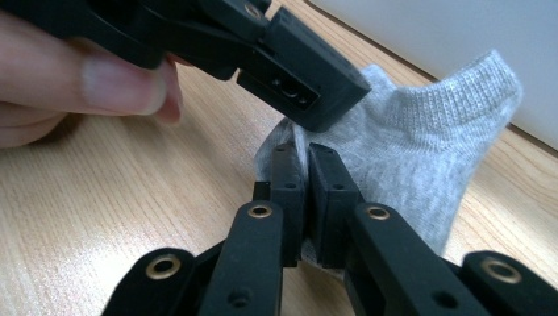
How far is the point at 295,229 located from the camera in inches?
3.01

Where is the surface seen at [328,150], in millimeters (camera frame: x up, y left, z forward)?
(2, -16, 90)

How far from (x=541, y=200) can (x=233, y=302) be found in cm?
14.1

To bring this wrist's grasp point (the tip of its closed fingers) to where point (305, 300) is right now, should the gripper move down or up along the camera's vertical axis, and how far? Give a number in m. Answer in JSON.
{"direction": "down", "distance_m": 0.043}

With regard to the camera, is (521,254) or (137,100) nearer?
(137,100)

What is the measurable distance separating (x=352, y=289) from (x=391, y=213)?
0.02m

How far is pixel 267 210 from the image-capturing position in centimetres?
7.0

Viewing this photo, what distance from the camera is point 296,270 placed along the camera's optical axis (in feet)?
0.34

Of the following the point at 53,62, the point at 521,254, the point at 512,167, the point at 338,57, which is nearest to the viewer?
the point at 53,62

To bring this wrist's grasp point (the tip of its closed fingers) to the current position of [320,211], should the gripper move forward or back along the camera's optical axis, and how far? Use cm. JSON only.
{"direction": "back", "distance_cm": 3.6}

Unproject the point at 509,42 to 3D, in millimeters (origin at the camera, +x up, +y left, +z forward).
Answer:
(48, -97, 119)

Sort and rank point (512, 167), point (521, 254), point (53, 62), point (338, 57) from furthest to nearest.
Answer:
1. point (512, 167)
2. point (521, 254)
3. point (338, 57)
4. point (53, 62)

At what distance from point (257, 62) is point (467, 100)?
0.06 m

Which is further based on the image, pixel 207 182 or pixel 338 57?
pixel 207 182

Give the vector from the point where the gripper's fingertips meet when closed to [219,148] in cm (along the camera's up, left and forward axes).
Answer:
(1.1, 3.6, 1.8)

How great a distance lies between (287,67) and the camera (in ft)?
0.27

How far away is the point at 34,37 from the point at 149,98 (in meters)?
0.03

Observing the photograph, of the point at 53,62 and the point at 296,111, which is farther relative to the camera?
the point at 296,111

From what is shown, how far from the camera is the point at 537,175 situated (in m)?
0.13

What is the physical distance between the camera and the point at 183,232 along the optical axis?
4.30 inches

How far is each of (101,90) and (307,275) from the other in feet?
0.28

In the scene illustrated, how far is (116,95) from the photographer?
0.237 ft

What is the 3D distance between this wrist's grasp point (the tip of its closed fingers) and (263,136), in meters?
0.03

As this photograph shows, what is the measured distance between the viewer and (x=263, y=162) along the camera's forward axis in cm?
10.6

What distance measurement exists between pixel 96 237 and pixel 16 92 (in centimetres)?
6.1

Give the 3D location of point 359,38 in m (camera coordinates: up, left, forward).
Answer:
(0.073, -0.050, 0.175)

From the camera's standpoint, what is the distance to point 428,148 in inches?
3.07
